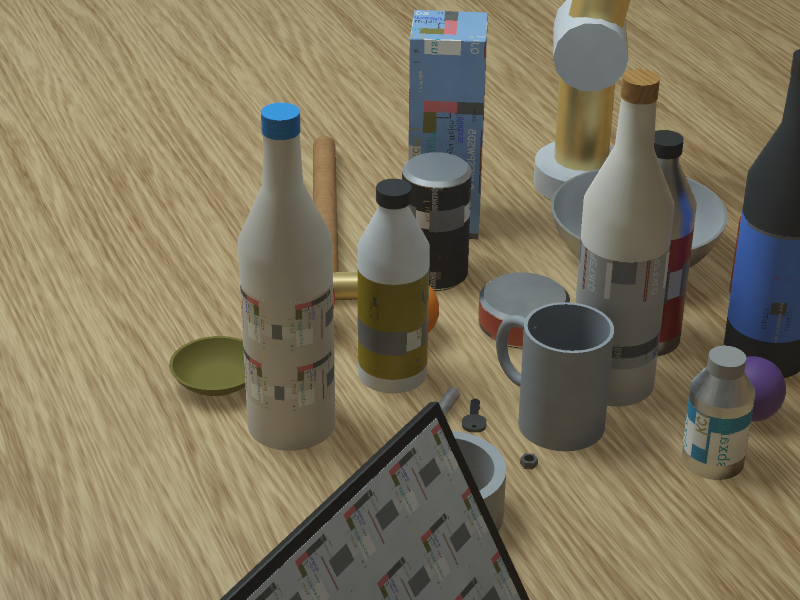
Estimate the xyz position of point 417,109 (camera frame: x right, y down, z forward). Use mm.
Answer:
(17, -186, 1607)

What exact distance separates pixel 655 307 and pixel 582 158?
1.181 ft

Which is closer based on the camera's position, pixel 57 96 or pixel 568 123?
pixel 568 123

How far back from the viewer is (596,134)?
1714 mm

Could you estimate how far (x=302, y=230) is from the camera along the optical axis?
4.234ft

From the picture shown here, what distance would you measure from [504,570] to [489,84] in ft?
3.051

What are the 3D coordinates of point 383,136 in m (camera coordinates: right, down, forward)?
(-0.019, -0.186, 1.872)

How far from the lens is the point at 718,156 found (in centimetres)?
183.8

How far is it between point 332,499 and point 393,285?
36.8 centimetres

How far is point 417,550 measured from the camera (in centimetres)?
111.2

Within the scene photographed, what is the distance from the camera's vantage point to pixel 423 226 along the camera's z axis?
1560 millimetres

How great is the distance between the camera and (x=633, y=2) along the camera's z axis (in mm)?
2200

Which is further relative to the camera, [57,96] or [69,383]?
[57,96]

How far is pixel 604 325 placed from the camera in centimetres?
138.6

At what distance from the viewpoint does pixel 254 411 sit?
1387mm

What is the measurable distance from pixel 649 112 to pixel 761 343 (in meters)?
0.270

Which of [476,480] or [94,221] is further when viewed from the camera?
[94,221]
